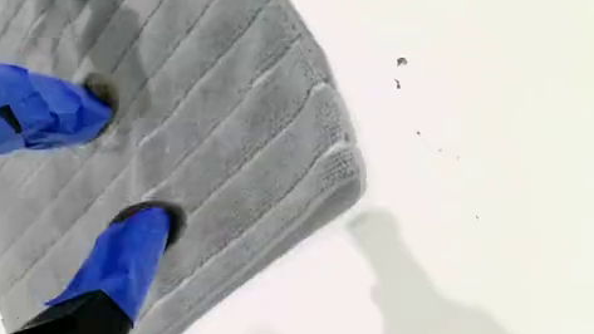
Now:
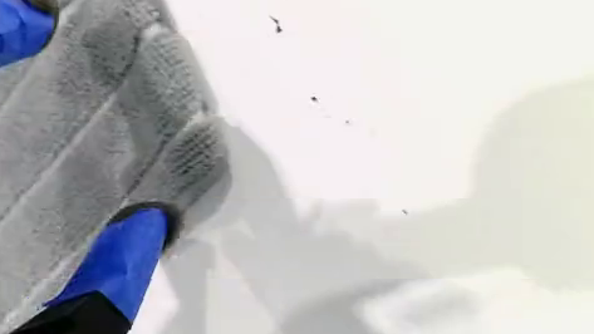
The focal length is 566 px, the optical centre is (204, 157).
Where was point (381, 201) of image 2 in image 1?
[460, 209]
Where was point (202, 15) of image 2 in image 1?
[348, 75]
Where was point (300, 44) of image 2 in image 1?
[412, 96]
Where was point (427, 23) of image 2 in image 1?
[500, 85]
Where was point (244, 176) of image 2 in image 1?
[362, 186]
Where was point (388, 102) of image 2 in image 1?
[470, 137]
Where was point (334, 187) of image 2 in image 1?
[427, 197]
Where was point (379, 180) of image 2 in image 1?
[461, 193]
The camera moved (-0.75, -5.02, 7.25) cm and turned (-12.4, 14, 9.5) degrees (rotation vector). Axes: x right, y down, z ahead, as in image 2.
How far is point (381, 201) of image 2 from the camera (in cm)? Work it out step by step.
In image 1: (460, 209)
Lens distortion: small
Corrected for the turn = (460, 209) rotated by (12.4, -14, -9.5) degrees = (304, 57)
Parallax in y = 57 - 201 = -144 px
Pixels from centre = 57 - 157 = -100 px
Depth = (focal length × move down - pixels from centre × move ahead) / parallax = (566 × (-5.02) - (-100) × 7.25) / (-144) = (-2841.32 - (-725)) / (-144) = -2116.32 / (-144) = 14.7 cm
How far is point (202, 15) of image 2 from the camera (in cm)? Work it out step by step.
In image 1: (348, 75)
Lens distortion: small
Corrected for the turn = (348, 75) rotated by (12.4, -14, -9.5) degrees = (185, -64)
Parallax in y = -64 - 15 = -79 px
Pixels from centre = -64 - 157 = -221 px
Depth = (focal length × move down - pixels from centre × move ahead) / parallax = (566 × (-5.02) - (-221) × 7.25) / (-79) = (-2841.32 - (-1602.25)) / (-79) = -1239.07 / (-79) = 15.7 cm
